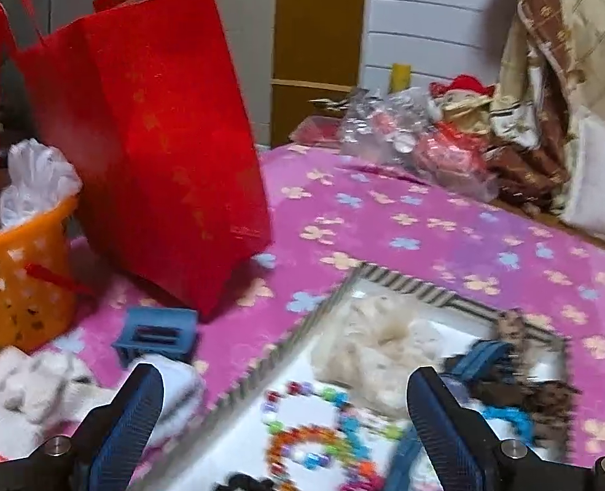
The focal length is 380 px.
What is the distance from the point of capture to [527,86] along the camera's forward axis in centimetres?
82.5

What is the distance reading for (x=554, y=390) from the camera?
225 millimetres

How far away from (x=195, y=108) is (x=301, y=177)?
39.4 cm

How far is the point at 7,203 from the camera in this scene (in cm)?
22.5

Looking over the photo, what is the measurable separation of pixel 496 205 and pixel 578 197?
243 millimetres

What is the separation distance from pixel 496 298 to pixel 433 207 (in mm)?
271

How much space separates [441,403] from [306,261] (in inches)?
13.93

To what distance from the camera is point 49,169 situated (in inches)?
10.59

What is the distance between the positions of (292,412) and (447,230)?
1.353 ft

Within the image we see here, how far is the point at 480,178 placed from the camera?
82.1 cm

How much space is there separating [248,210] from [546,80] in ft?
2.96

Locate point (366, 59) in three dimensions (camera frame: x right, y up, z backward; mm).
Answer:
(219, 624, -1147)

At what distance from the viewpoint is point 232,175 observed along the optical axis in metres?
0.29

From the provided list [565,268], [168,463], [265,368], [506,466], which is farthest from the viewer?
[565,268]

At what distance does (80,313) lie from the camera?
0.32m

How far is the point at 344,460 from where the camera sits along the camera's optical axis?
0.693 ft

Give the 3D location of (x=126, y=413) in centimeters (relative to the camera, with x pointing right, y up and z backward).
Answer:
(-4.3, -4.1, -7.9)

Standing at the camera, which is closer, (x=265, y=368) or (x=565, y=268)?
(x=265, y=368)

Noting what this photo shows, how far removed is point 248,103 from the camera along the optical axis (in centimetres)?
141.6

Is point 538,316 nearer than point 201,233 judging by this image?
No

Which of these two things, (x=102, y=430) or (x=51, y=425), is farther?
(x=51, y=425)

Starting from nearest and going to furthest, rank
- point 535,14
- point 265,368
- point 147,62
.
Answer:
point 147,62
point 265,368
point 535,14

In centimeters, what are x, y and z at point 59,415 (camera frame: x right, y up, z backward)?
(-16.6, -11.3, -19.9)
